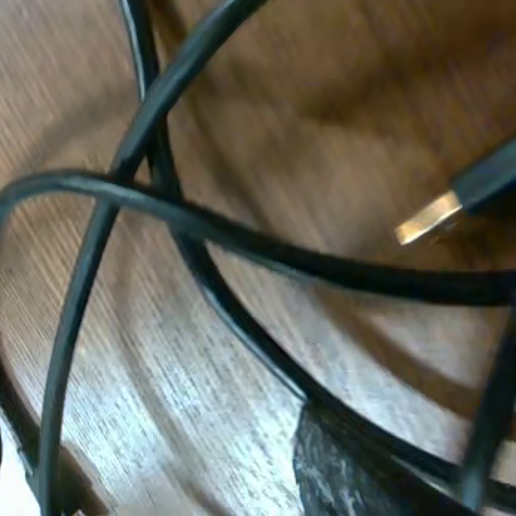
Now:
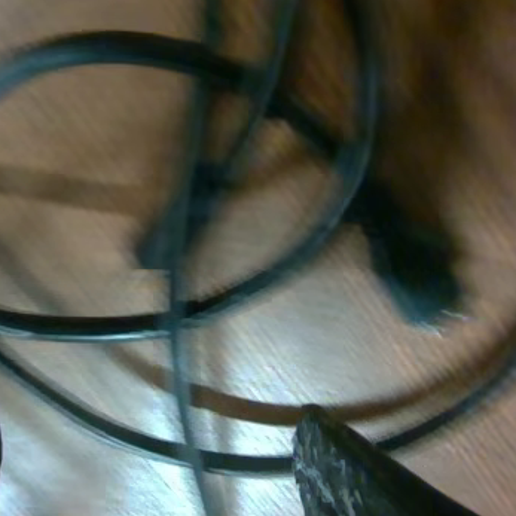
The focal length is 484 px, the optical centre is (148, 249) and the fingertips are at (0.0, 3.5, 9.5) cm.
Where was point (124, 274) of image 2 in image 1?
[390, 222]
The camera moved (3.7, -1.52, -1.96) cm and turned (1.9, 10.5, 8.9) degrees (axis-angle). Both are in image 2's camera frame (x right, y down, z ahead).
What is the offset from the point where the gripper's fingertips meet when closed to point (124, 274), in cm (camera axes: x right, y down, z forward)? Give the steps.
In image 1: (390, 222)
Lens distortion: small
With the camera's turn undone = (390, 222) rotated by (-1.9, -10.5, -8.9) degrees = (282, 211)
Parallax in x = 282 - 124 = 158 px
Pixels from centre = 282 - 148 = 134 px
Depth = (focal length * move right - pixels from centre * move ahead) / parallax = (484 * 3.7 - 134 * (-1.96)) / 158 = (1790.8 - (-262.64)) / 158 = 2053.44 / 158 = 13.0 cm
Right of the camera = (x - centre x) * depth / focal length = (124 - 148) * 13.0 / 484 = -0.6 cm
Down from the camera = (y - centre y) * depth / focal length = (274 - 249) * 13.0 / 484 = 0.7 cm
From the fingertips = (right, down, depth) - fingertips = (-0.6, 0.7, 13.0) - (0.0, 3.5, 9.5) = (-0.6, -2.8, 3.5) cm
Would closing now pinch that exact spot? no
